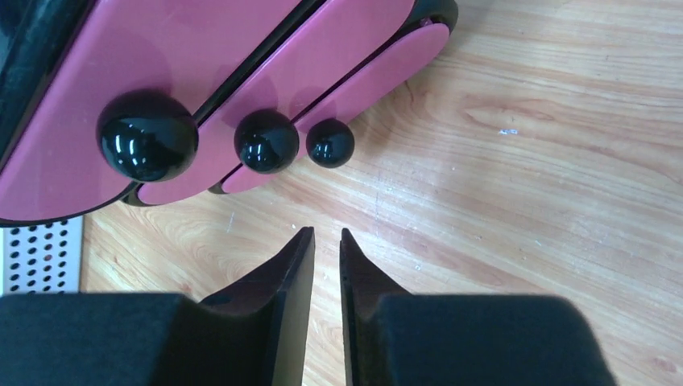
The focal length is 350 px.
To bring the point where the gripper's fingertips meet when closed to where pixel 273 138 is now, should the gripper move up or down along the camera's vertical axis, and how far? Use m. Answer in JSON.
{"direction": "up", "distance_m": 0.043}

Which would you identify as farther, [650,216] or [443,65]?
[443,65]

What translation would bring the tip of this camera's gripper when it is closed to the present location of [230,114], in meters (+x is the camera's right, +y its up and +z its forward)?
(-0.042, 0.053, 0.004)

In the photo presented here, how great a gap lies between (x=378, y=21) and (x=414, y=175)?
0.108 metres

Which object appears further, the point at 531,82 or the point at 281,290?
the point at 531,82

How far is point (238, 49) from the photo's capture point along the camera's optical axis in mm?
120

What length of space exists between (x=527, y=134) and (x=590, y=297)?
3.79 inches

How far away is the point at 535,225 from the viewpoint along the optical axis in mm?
198

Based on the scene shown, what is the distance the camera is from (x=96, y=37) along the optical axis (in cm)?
9.0

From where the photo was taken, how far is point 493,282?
213mm

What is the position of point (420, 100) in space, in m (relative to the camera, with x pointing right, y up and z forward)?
(0.053, 0.058, 0.221)

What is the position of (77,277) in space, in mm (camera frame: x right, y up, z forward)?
(-350, -116, 461)

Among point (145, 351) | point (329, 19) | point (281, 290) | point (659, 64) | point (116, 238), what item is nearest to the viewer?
point (145, 351)

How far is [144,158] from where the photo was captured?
4.34 inches

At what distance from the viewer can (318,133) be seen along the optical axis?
8.14 inches

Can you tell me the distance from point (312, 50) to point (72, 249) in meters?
0.467

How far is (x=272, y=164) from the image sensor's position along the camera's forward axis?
163 millimetres

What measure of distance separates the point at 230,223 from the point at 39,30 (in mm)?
245

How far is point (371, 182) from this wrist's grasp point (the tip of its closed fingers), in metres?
0.103

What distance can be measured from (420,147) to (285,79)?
10.9cm

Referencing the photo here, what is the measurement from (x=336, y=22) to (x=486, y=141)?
11.9 centimetres

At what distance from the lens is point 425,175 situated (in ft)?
0.740

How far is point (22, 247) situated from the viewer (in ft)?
1.281

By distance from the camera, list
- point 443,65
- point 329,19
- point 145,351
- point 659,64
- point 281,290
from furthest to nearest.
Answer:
point 443,65 → point 659,64 → point 329,19 → point 281,290 → point 145,351

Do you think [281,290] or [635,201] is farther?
[635,201]

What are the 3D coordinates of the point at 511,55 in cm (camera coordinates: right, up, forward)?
(9.8, 7.7, 19.3)

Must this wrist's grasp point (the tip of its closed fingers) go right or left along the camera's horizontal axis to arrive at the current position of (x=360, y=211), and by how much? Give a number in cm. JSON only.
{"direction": "right", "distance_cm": 2.2}
